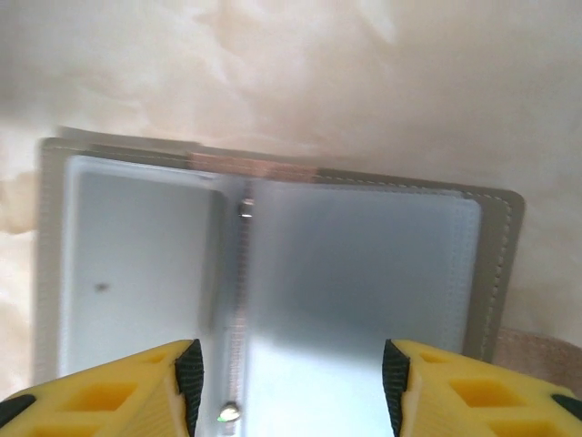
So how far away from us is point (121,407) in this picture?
around 6.1 centimetres
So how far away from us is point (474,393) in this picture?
around 7.0 centimetres
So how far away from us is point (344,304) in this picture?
around 10.8 centimetres
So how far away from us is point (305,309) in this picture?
around 11.0 centimetres
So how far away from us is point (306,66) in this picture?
around 11.0 centimetres
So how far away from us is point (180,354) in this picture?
around 8.0 centimetres
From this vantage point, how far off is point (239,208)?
around 11.3 centimetres
